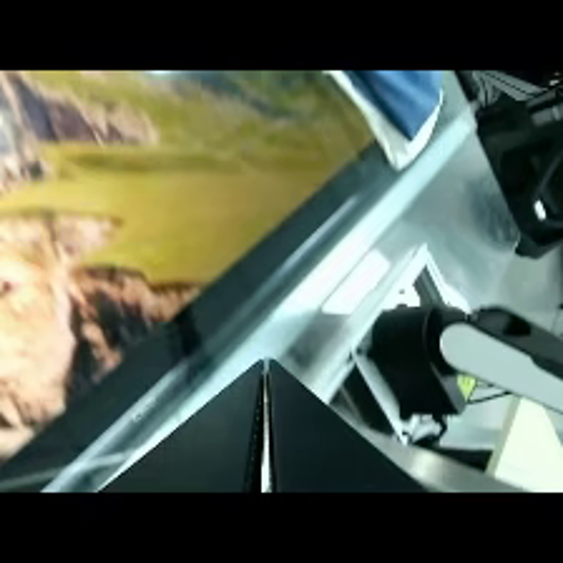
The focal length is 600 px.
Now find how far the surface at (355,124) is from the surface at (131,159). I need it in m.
Roughly 0.376 metres in a straight line.
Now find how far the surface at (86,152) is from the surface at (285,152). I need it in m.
Roughly 0.260 metres in a straight line.
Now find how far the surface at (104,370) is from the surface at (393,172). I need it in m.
Roughly 0.536 metres in a straight line.
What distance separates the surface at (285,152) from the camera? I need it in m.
Maybe 0.705 metres.
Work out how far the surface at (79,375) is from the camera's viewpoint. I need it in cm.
The surface at (79,375) sits about 48.4 centimetres away.
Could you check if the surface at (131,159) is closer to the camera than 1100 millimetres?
yes
